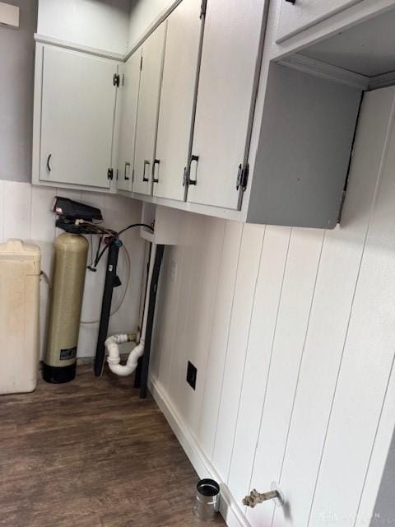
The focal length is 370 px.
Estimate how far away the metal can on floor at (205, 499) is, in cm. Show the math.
Edge pixels: (209, 478), (205, 520)
True size ≈ 18.6 cm
Size in pixels = sqrt((209 - 205)^2 + (520 - 478)^2) = 42 px
Distance = focal length * true size / size in pixels = 370 * 18.6 / 42 = 163.9 cm
